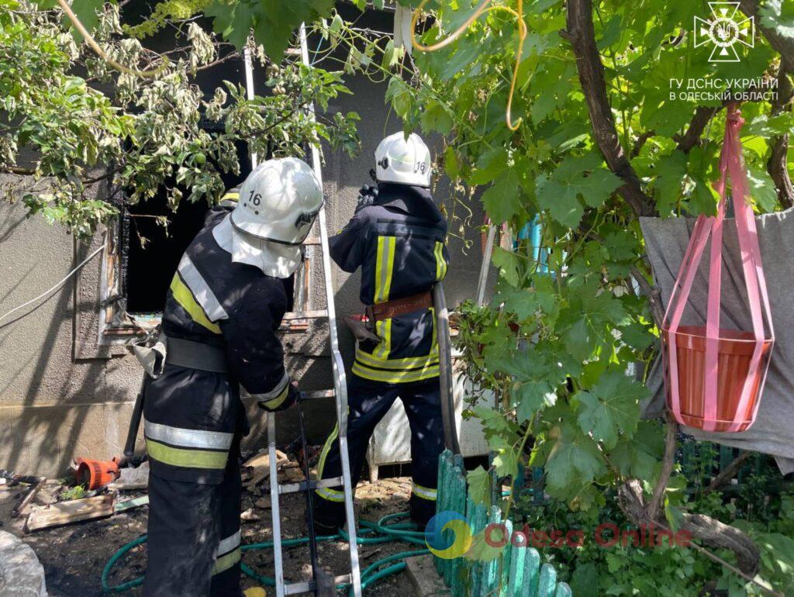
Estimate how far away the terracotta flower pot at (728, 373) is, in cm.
153.2
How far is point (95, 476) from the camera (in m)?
4.258
